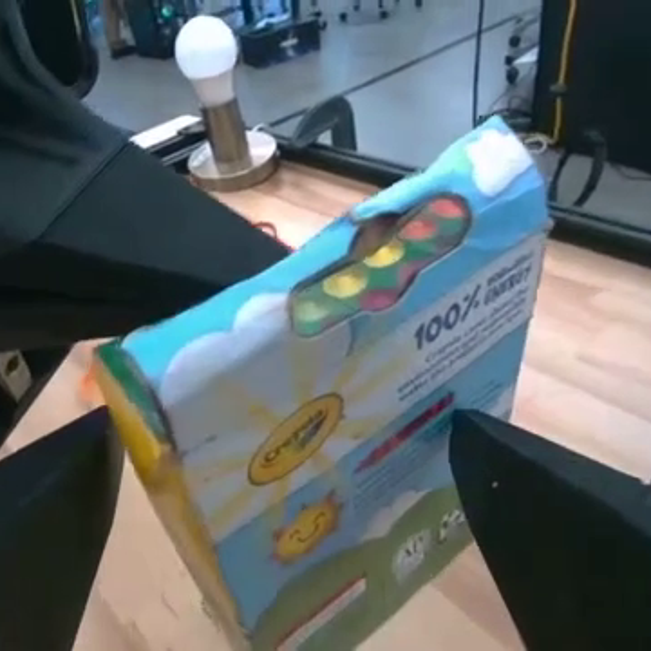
Aligning the claw with the box at pixel (286, 395) in the gripper frame takes 0.2 inches left and 0.8 inches up.
The distance between the lens and the box at pixel (286, 395) is 3.1 inches.
